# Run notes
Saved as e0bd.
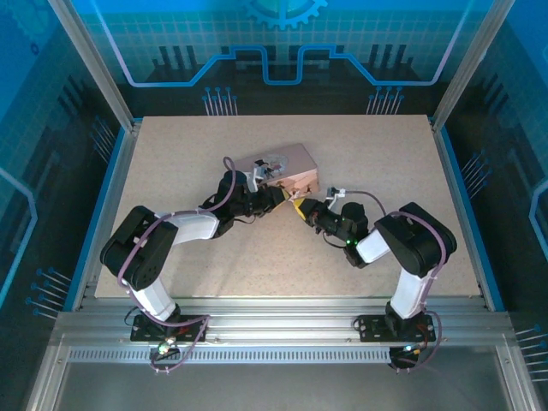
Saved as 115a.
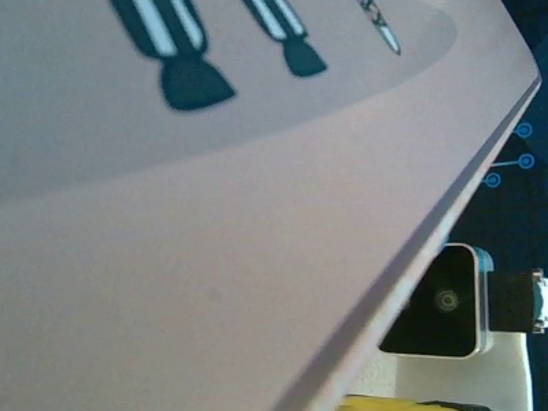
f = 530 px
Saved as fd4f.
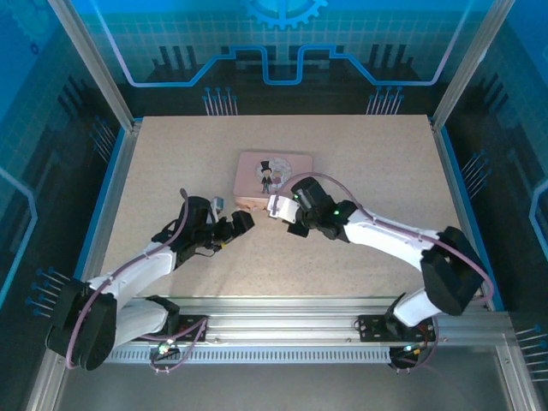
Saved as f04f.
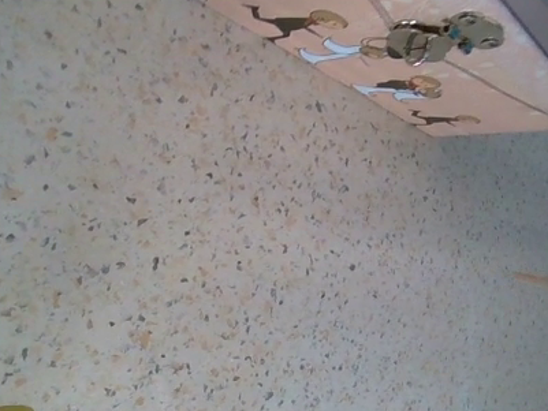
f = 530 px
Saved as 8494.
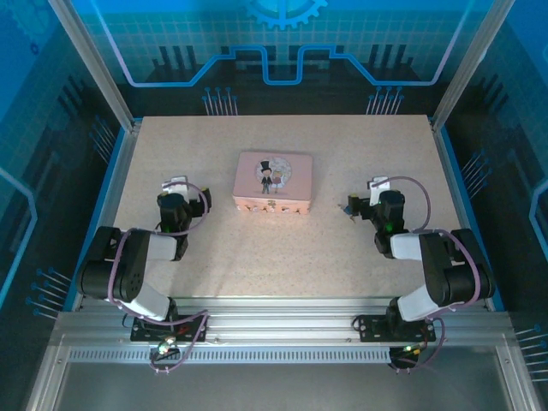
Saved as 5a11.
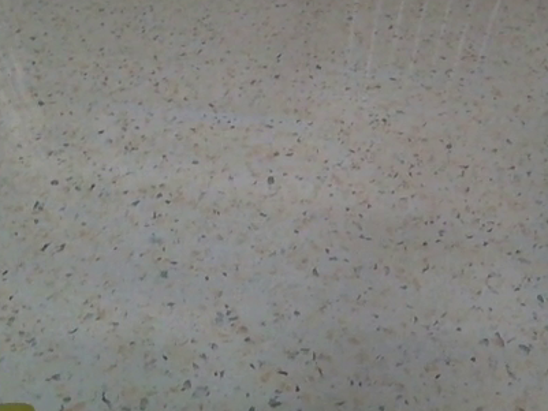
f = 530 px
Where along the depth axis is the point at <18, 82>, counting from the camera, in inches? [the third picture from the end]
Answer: 5.6 in
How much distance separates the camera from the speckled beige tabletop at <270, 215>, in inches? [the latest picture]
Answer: 9.2 in
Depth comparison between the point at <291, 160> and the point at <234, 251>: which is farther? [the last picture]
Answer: the point at <291, 160>
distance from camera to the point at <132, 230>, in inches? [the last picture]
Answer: 8.9 in
